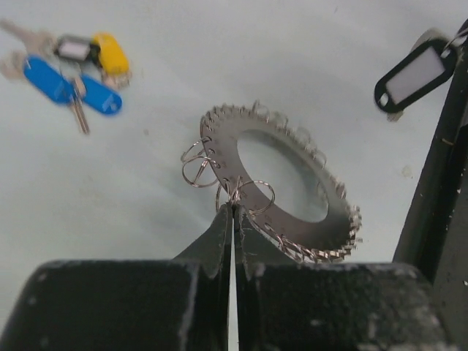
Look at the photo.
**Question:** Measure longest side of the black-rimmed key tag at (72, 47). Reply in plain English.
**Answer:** It comes to about 1.5 in.

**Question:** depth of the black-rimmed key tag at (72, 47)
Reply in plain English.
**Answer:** Approximately 9.7 in.

